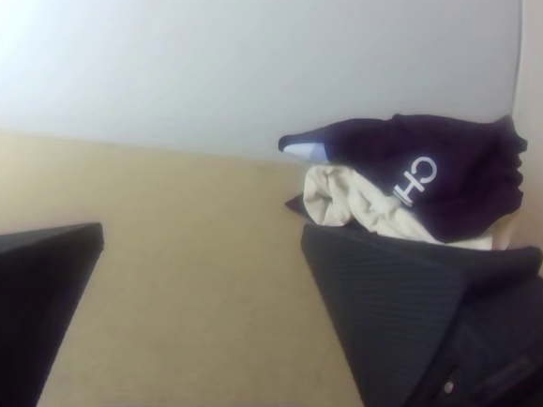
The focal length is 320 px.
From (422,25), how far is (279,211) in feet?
1.609

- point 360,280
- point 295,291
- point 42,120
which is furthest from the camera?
point 42,120

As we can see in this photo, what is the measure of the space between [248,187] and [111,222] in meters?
0.205

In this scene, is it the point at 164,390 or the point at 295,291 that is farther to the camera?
the point at 295,291

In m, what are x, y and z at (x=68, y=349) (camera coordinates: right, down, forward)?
(-0.143, 0.119, 0.191)

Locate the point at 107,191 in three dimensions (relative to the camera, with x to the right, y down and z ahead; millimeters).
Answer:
(-226, -11, 407)

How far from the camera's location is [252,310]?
26.7cm

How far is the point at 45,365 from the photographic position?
0.214ft

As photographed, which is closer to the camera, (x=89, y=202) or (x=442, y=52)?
(x=89, y=202)

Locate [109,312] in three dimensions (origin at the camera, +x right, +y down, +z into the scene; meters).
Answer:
(-0.129, 0.097, 0.235)

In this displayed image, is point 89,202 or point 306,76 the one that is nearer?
point 89,202

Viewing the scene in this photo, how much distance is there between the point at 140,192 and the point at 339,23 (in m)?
0.479

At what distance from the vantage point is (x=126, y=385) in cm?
18.1

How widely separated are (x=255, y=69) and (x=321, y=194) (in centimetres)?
33.7

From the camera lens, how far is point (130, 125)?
658mm

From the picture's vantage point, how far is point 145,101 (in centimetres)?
63.0

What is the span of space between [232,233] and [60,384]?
9.59 inches

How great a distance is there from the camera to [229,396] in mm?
192

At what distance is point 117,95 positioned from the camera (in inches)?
24.64

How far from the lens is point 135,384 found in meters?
0.183

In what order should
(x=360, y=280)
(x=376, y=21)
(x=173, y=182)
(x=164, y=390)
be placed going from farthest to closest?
(x=376, y=21) > (x=173, y=182) > (x=164, y=390) > (x=360, y=280)

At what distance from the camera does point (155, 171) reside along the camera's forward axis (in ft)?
1.592

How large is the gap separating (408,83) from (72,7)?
765mm
